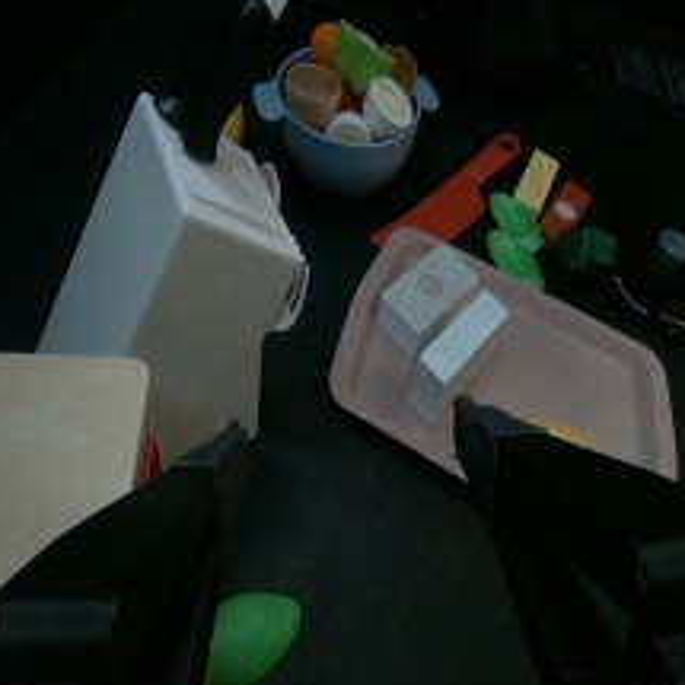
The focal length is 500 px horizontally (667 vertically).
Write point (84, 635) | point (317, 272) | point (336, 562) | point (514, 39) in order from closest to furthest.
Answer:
1. point (84, 635)
2. point (336, 562)
3. point (317, 272)
4. point (514, 39)

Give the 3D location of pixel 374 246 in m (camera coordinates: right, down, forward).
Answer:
(0.028, -0.062, 0.436)

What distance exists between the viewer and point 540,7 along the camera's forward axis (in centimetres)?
60.3

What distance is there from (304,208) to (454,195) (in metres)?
0.149

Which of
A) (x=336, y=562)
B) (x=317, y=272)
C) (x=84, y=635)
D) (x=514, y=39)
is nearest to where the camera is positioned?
(x=84, y=635)

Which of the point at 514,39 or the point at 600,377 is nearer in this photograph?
the point at 600,377

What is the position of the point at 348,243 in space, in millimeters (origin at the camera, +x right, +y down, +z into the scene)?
(5, -64, 433)

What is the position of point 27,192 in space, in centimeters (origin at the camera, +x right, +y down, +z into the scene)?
(-26.5, -9.5, 41.8)

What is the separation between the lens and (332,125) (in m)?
0.414

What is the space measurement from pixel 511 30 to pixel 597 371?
0.381 m

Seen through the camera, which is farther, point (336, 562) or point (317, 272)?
point (317, 272)

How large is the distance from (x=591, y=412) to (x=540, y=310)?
7.5 cm

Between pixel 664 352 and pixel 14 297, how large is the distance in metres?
0.516

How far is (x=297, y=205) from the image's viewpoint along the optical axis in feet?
1.478

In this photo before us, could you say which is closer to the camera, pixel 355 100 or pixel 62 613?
pixel 62 613

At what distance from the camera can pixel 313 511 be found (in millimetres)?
305

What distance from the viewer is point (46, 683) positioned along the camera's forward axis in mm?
67

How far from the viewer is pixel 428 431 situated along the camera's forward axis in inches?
13.24

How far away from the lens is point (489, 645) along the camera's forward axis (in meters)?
0.280

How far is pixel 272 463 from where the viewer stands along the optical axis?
319 millimetres

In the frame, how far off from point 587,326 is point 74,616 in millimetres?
410

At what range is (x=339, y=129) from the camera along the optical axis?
0.414 m

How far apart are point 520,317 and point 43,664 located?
39.5 centimetres
